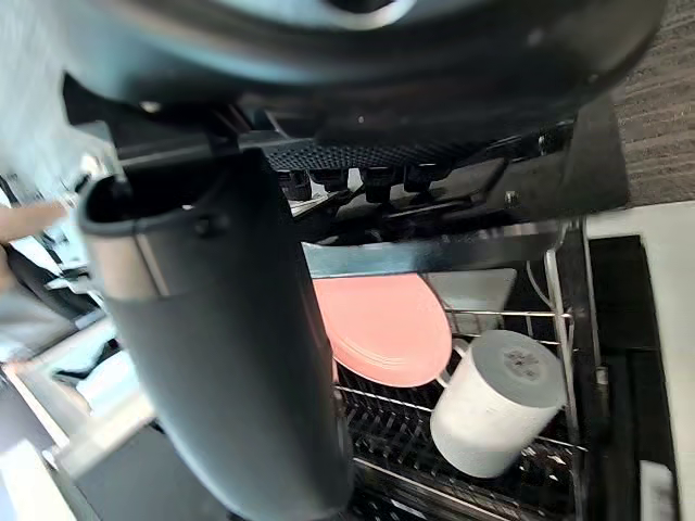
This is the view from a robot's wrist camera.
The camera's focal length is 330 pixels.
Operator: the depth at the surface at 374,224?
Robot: ~4.1 inches
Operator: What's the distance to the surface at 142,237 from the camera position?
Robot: ~1.7 inches
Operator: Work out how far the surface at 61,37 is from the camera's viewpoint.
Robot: ~1.6 inches
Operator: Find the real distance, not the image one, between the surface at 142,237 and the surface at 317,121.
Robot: ~1.3 inches
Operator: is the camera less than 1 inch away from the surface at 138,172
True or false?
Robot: False
